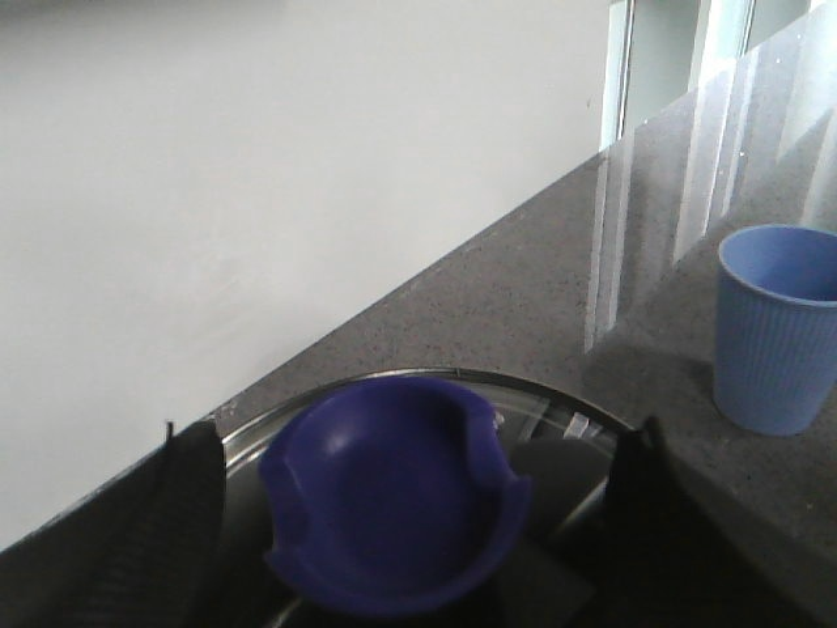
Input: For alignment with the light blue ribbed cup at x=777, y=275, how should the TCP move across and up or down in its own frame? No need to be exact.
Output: right 21 cm, then down 5 cm
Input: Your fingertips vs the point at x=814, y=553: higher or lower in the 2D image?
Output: higher
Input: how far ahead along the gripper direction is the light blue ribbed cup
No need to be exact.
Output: 26 cm
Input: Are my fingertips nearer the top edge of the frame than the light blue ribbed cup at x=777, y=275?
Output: no
